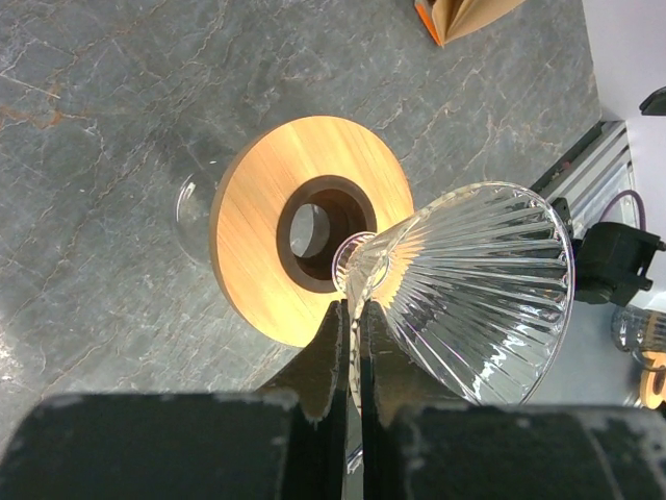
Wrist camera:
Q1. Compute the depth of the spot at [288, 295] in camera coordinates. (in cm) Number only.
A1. 22.6

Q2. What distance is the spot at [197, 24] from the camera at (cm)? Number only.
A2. 32.3

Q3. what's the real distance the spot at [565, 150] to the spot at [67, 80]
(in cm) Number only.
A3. 58.4

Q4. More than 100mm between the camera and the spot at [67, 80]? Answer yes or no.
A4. Yes.

